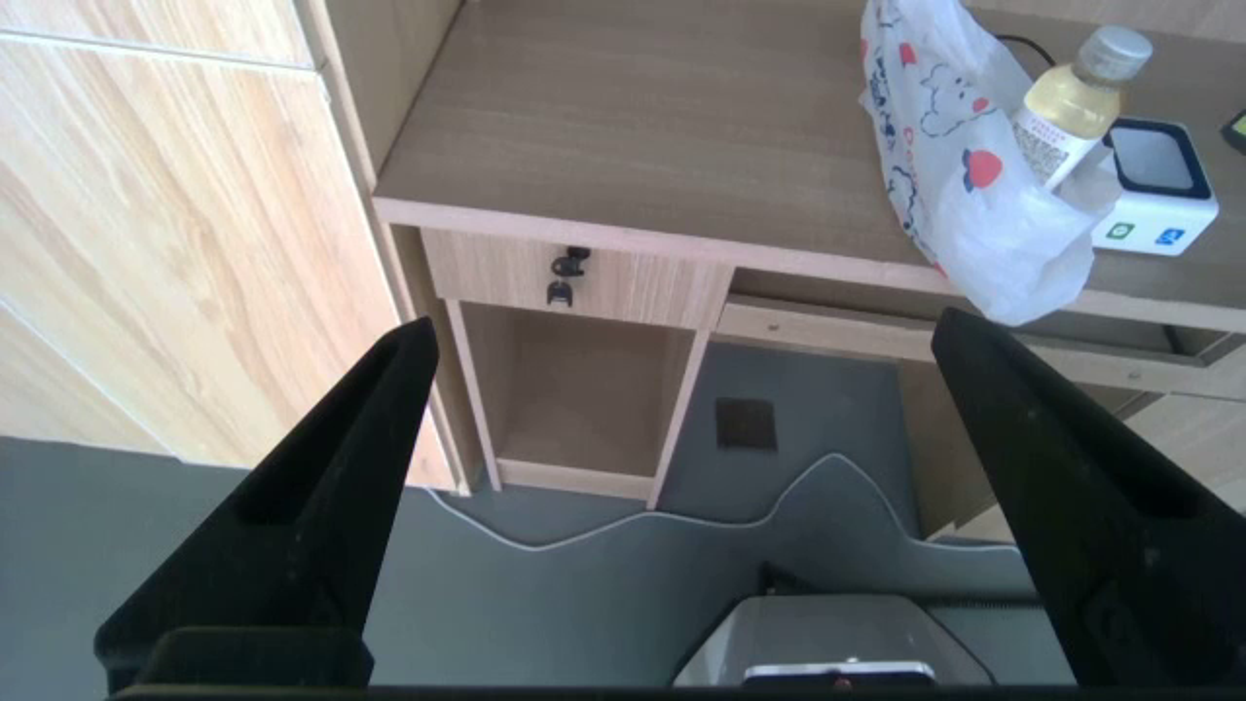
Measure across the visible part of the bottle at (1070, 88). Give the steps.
Actual span ≈ 5.8 cm
Edges: (1049, 69), (1109, 125)
Span in pixels = √((1109 - 1049)² + (125 - 69)²) = 82 px
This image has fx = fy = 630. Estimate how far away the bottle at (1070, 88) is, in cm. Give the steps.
Depth = focal length · actual span / span in pixels = 630 · 5.8 / 82 = 44.6 cm
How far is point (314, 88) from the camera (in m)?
0.427
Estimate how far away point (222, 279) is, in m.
0.604
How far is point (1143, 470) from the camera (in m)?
0.088
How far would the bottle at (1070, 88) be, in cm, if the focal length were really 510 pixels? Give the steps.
Depth = focal length · actual span / span in pixels = 510 · 5.8 / 82 = 36.1 cm
